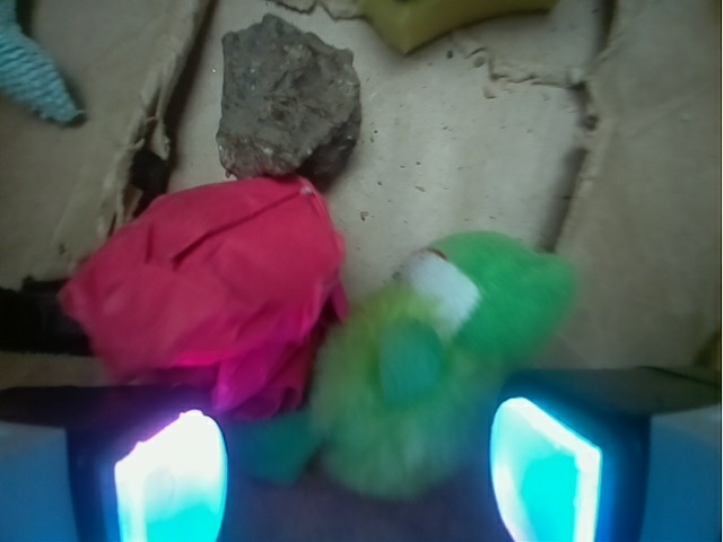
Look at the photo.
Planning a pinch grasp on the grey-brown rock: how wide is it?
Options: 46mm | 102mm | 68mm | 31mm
31mm
